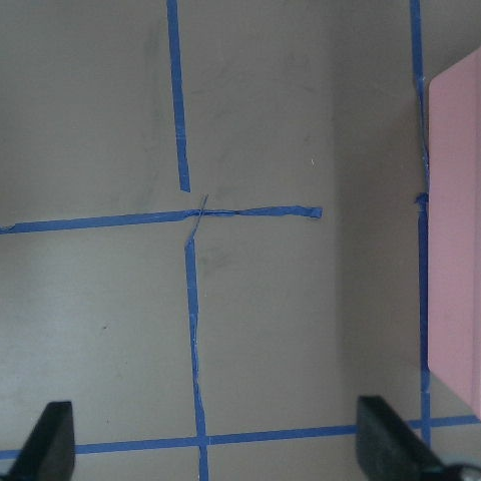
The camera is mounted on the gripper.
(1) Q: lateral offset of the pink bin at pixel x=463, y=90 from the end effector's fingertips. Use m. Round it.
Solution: Right: 0.23m
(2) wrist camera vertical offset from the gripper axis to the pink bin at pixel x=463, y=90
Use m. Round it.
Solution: Up: 0.16m
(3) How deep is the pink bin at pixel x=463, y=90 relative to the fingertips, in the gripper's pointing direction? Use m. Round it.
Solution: 0.25m
